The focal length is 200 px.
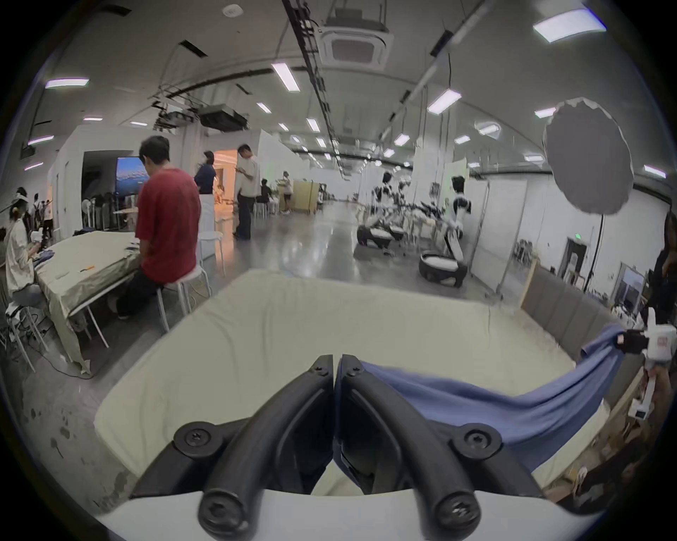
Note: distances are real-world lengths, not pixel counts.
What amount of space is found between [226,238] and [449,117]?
23.754 feet

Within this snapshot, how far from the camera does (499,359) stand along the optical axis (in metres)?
0.62

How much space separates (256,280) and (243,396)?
0.72 meters

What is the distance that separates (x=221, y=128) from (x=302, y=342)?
7739 millimetres

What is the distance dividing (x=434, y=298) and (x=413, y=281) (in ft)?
5.27

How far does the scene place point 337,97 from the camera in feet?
19.37

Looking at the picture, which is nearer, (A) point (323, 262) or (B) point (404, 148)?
(A) point (323, 262)

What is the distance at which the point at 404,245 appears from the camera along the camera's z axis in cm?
471.6

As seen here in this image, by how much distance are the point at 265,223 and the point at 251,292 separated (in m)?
4.88

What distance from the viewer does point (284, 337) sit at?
65.6 centimetres

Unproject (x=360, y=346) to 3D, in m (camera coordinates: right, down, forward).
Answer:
(0.075, 0.264, 0.666)

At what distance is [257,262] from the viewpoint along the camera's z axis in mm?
2601

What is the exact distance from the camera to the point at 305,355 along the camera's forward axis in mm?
591

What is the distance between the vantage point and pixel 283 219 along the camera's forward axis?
603.3 centimetres

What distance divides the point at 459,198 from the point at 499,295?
167.9cm

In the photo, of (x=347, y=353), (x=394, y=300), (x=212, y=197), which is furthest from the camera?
(x=212, y=197)

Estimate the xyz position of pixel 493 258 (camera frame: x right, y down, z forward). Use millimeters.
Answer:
(2522, -212, 2637)

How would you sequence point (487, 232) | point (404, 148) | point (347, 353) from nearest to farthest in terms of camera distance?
point (347, 353) → point (487, 232) → point (404, 148)

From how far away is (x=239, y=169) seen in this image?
2826 mm

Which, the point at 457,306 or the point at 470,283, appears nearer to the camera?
the point at 457,306

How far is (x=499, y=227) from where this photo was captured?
249.5 centimetres

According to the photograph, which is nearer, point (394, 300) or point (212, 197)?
point (394, 300)

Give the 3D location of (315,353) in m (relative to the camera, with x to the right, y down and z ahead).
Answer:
(-0.076, 0.265, 0.611)
